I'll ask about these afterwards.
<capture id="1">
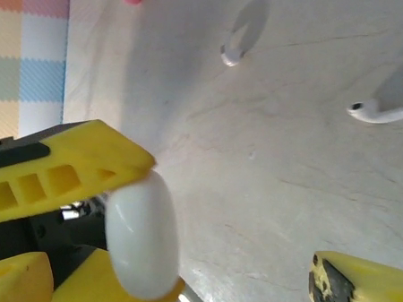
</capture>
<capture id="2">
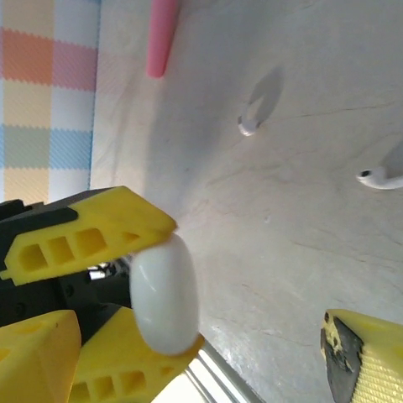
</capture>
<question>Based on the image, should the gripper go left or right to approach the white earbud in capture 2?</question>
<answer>Right.</answer>
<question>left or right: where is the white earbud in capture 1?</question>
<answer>Right.</answer>
